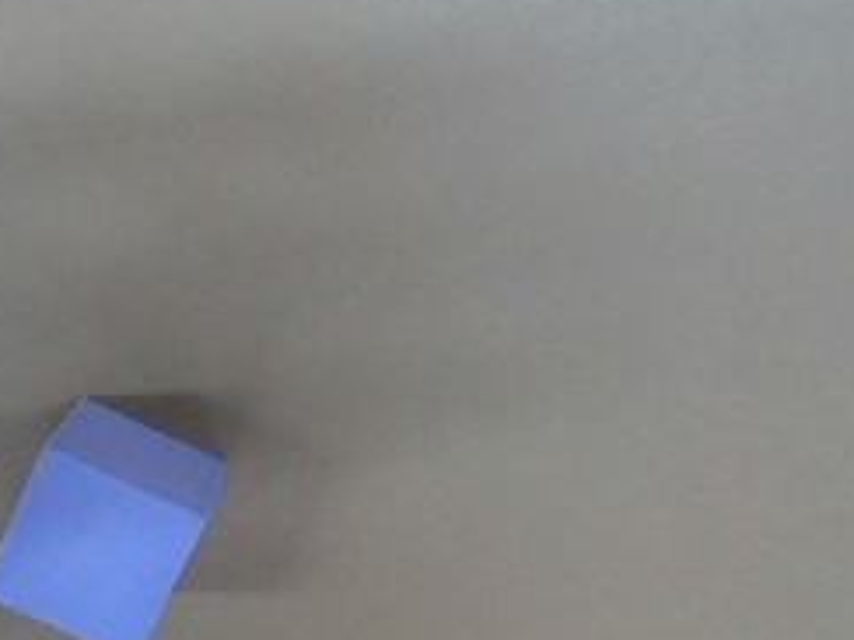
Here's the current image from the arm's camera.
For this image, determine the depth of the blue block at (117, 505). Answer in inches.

18.0

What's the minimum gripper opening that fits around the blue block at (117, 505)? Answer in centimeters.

5.7

